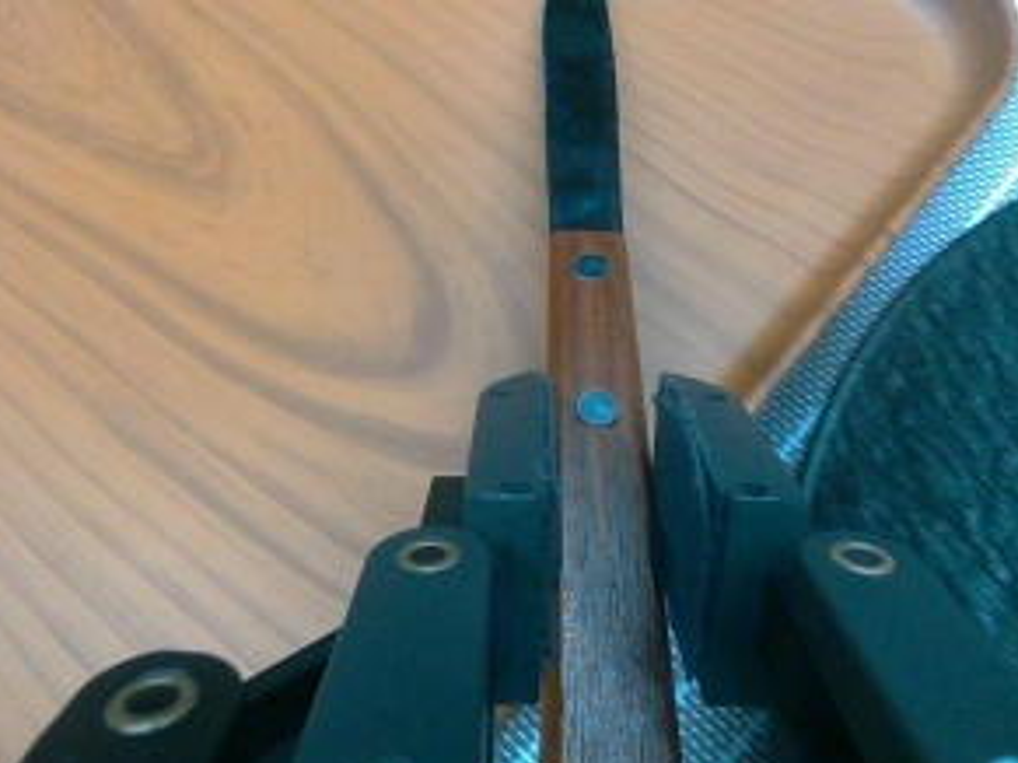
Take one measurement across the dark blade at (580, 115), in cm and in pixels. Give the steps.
Real span ≈ 1.4 cm
Edges: (549, 116), (618, 114)
Span in pixels = sqrt((618 - 549)^2 + (116 - 114)^2) = 69 px
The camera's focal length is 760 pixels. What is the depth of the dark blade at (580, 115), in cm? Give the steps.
Depth = focal length * real span / span in pixels = 760 * 1.4 / 69 = 15.4 cm
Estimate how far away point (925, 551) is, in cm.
12.2
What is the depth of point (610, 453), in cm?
9.8
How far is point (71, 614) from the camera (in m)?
0.135
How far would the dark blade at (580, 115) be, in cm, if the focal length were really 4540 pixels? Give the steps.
Depth = focal length * real span / span in pixels = 4540 * 1.4 / 69 = 92.1 cm
